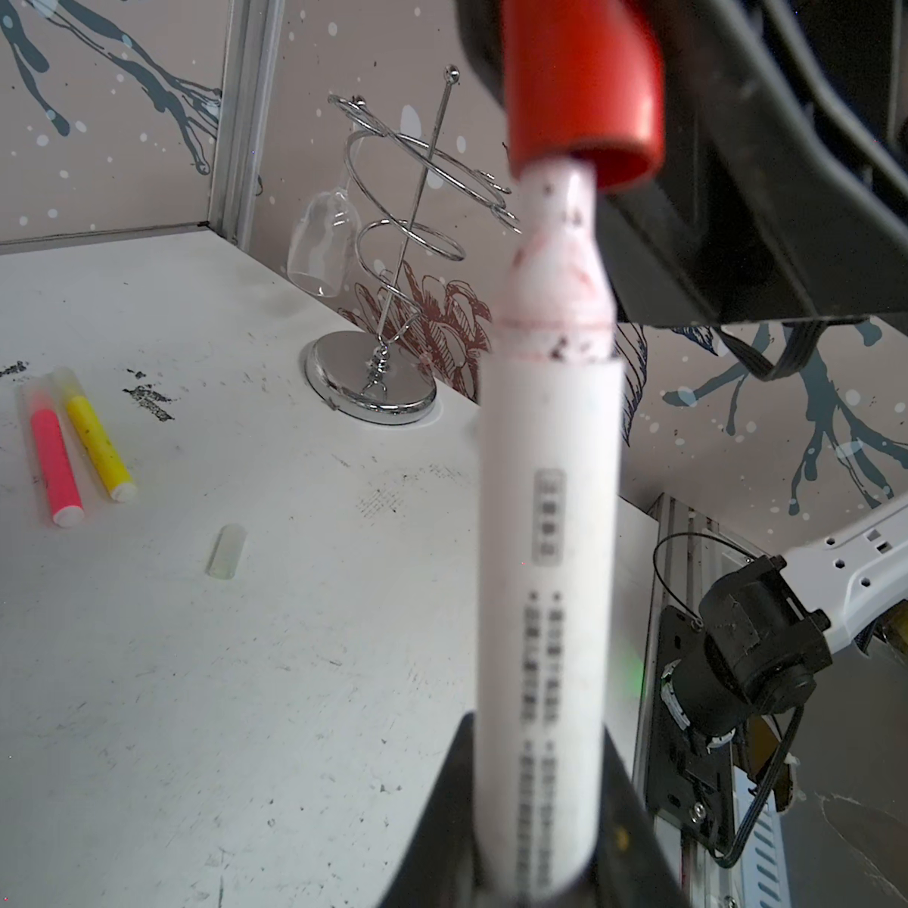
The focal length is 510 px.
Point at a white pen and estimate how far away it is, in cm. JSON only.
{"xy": [547, 511], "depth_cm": 5.0}
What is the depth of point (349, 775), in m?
0.303
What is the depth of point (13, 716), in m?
0.255
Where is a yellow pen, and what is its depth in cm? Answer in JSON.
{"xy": [97, 440], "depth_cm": 37.0}
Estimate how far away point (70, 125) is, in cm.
52.2
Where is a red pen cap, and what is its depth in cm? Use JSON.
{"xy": [579, 85], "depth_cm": 4.6}
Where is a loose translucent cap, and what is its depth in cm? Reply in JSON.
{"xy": [227, 551], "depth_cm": 36.8}
